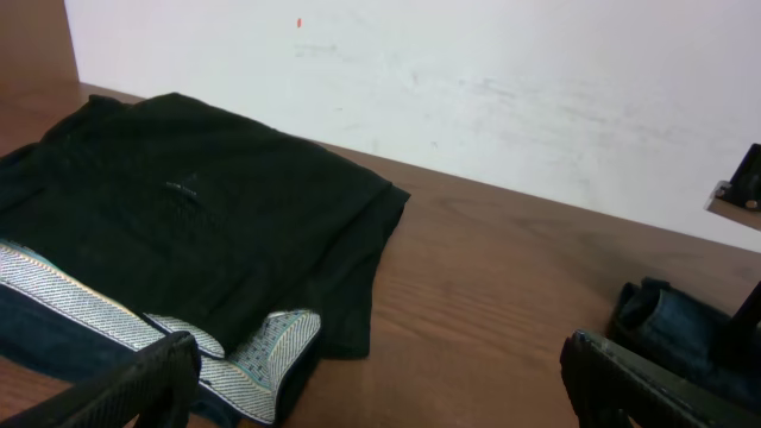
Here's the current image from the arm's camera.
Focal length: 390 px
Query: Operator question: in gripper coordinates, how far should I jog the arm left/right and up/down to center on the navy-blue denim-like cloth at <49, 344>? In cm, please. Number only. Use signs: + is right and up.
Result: -20.3, -10.0
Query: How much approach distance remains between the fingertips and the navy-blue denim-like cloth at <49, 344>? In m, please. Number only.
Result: 0.102
